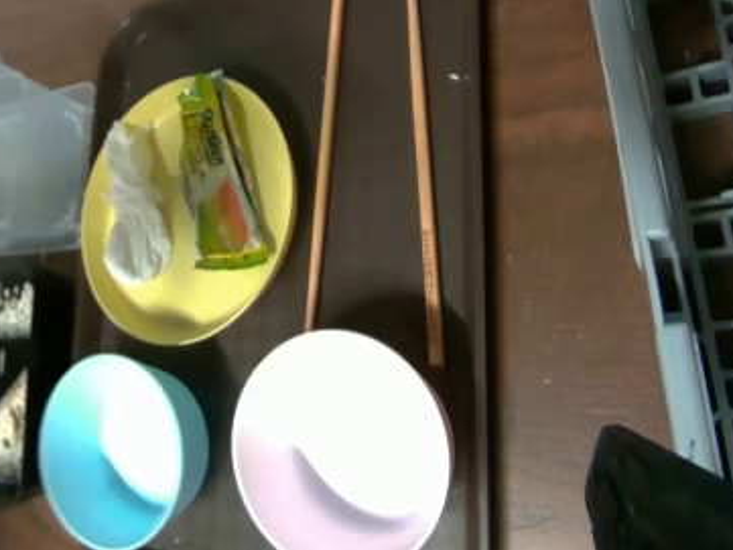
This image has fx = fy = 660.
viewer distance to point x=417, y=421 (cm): 34.6
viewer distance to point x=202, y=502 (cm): 41.2
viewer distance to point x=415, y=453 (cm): 35.1
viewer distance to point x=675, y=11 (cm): 32.9
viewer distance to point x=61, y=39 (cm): 53.7
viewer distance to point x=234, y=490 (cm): 40.4
